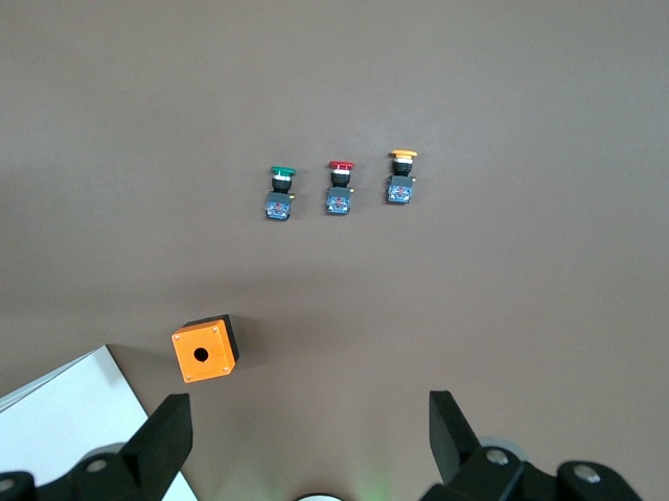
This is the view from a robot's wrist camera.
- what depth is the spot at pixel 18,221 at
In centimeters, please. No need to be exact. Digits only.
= 63
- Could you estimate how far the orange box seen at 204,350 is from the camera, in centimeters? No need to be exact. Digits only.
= 61
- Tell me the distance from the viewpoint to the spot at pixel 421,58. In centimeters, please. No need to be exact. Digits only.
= 60
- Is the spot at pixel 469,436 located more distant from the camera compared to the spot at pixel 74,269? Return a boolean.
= False
